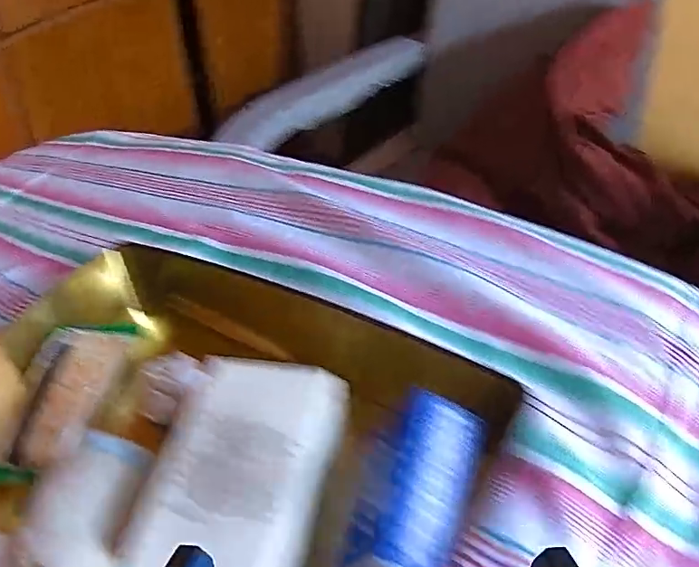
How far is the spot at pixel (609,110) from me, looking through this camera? The spot at pixel (609,110) sits about 652 millimetres away.
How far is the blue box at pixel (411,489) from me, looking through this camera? The blue box at pixel (411,489) sits about 165 millimetres away.
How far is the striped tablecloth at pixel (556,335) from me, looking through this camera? The striped tablecloth at pixel (556,335) sits about 290 millimetres away.
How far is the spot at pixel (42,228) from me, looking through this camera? The spot at pixel (42,228) sits about 484 millimetres away.
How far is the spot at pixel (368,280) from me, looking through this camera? The spot at pixel (368,280) sits about 343 millimetres away.
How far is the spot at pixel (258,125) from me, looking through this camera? The spot at pixel (258,125) sits about 652 millimetres away.
